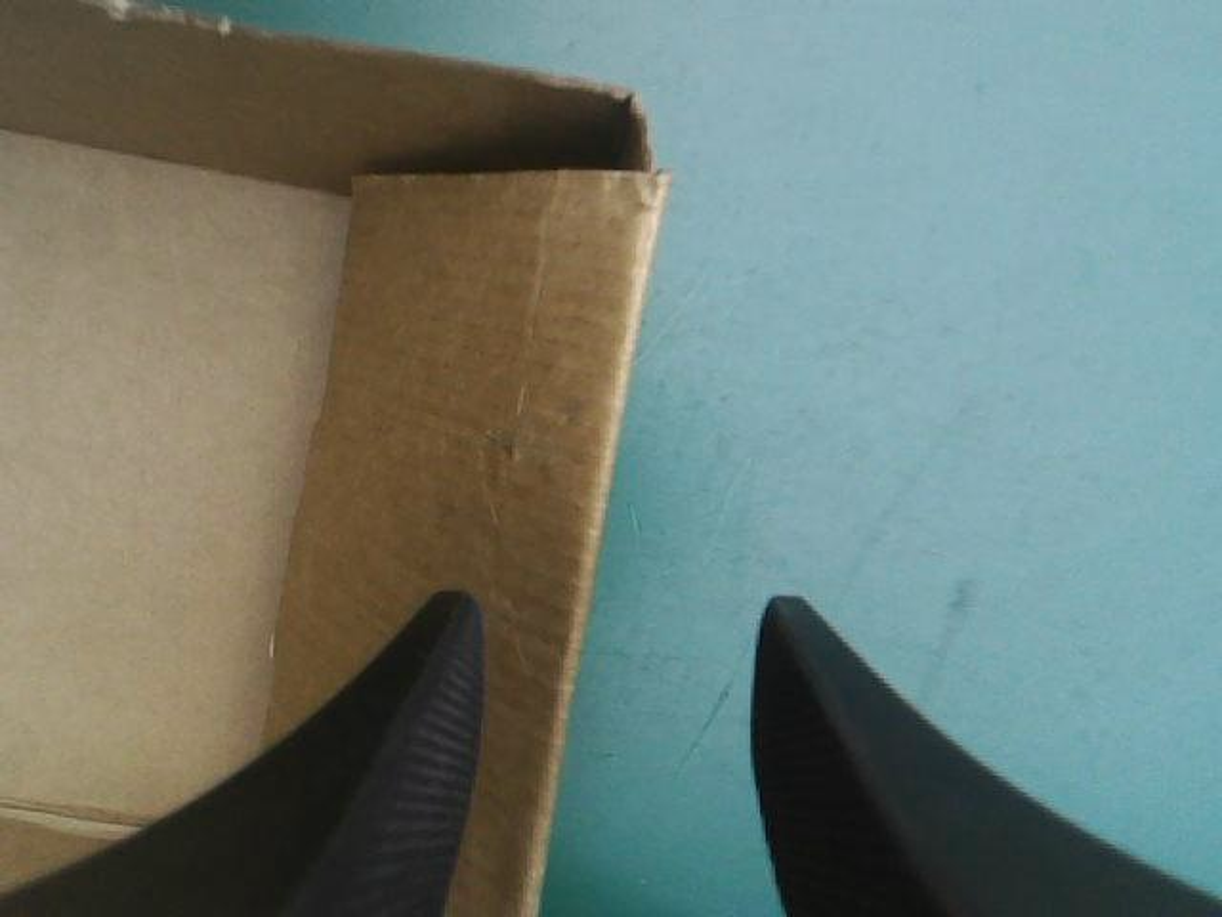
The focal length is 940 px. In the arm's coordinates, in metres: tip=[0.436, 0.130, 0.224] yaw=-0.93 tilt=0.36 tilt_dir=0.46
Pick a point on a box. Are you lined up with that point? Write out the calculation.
Box: at (325, 285)
Spot straight below the gripper: (576, 526)
Error right in the image ≈ -0.069 m
Error up in the image ≈ 0.064 m
Image right, in the arm's axes = (cos(yaw), sin(yaw)) = (cos(-0.93), sin(-0.93)) = (0.598, -0.802)
Image up, in the arm's axes = (-sin(yaw), cos(yaw)) = (0.802, 0.598)
Move = error right × image right + error up × image up = -0.069 × (0.598, -0.802) + 0.064 × (0.802, 0.598) = (0.010, 0.094) m
Goal = tip + move = (0.436, 0.130) + (0.010, 0.094) = (0.446, 0.224) m
Length of the move = √(0.010² + 0.094²) = 0.095 m
Lined up (within 0.02 m)? 0.095 ≥ 0.02, so no
